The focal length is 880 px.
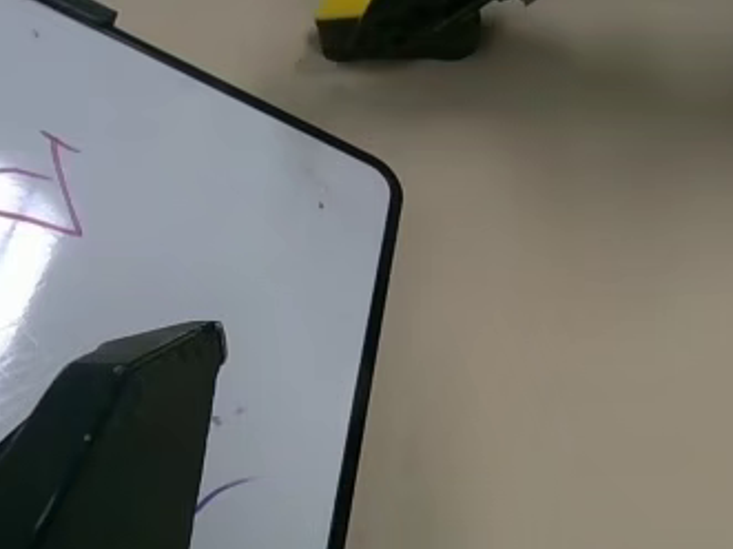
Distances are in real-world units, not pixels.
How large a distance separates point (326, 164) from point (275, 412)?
0.089m

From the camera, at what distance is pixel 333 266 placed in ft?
0.858

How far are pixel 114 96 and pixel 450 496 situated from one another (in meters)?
0.148

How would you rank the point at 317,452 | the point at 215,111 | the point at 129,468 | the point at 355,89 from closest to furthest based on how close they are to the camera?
the point at 129,468 → the point at 317,452 → the point at 215,111 → the point at 355,89

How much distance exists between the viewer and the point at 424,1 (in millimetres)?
340

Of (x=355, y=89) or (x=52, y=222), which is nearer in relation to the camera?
(x=52, y=222)

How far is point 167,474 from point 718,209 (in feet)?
0.790

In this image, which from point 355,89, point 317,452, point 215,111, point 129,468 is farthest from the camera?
point 355,89

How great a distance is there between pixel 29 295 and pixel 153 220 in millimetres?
41

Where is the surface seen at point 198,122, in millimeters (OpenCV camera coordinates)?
(-50, -46, 268)

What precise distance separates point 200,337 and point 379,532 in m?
0.140

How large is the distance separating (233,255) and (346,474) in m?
0.069

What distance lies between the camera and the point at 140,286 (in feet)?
0.754

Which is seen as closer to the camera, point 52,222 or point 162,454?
point 162,454

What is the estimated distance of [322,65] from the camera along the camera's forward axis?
0.369 metres

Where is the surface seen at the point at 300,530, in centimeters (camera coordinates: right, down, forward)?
(-1.6, 6.2, 21.4)

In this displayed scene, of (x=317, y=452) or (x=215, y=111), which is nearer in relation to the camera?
(x=317, y=452)

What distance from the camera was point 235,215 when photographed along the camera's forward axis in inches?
10.05

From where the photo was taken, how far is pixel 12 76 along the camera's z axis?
0.246 metres

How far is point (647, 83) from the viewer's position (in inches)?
12.84

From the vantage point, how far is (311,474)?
0.223m

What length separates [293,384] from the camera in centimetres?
23.5

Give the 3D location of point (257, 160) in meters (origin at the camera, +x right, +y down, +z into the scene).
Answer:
(-0.033, -0.035, 0.271)
